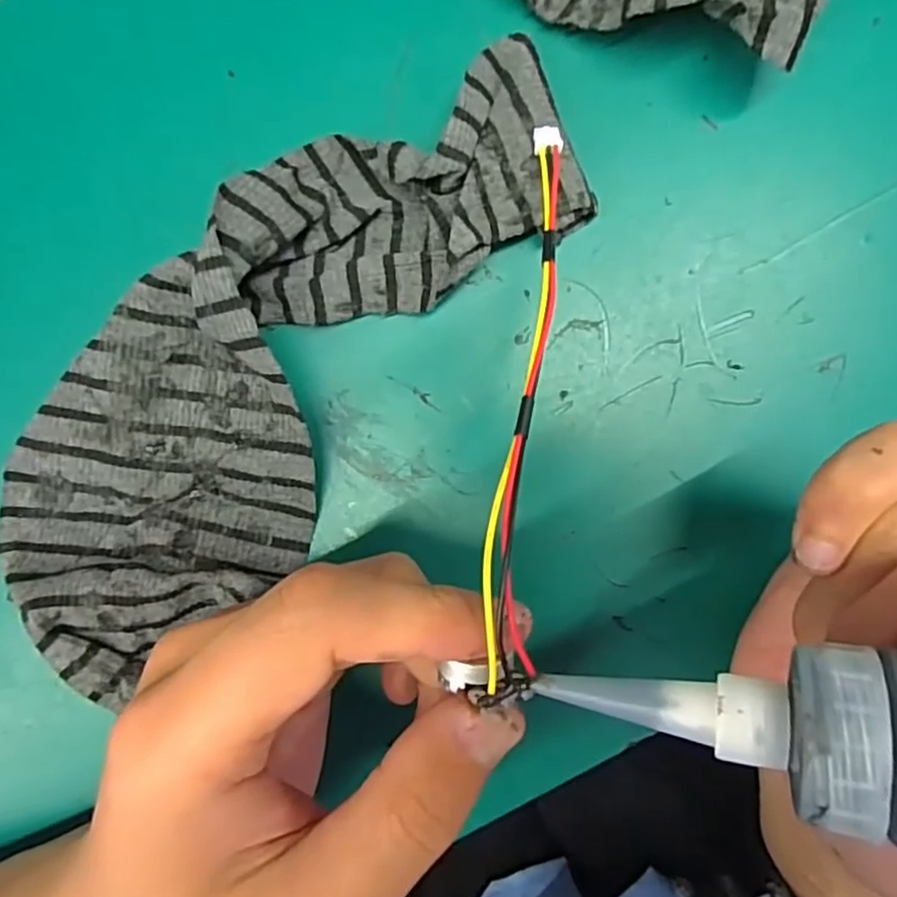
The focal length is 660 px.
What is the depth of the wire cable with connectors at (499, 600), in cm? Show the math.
Endpoints: (557, 126), (458, 693)
Actual size ≈ 13.6 cm
Size in pixels = sqrt((557 - 458)^2 + (693 - 126)^2) = 576 px
Depth = focal length * actual size / size in pixels = 660 * 13.6 / 576 = 15.6 cm
